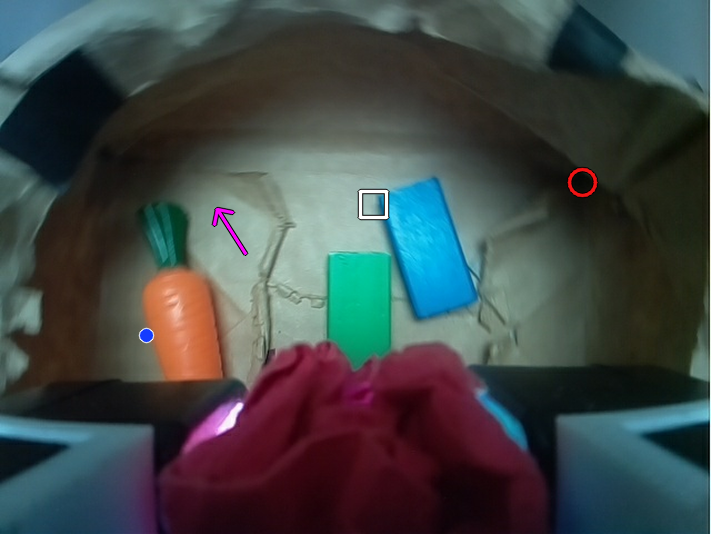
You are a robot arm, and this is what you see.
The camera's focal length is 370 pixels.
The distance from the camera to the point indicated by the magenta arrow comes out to 18.7 centimetres.
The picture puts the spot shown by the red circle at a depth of 17.5 centimetres.
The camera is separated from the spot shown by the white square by 18.5 centimetres.
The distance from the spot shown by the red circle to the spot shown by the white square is 10.5 centimetres.
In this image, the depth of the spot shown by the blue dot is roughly 18.3 centimetres.
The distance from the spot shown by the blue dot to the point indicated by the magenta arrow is 7.3 centimetres.
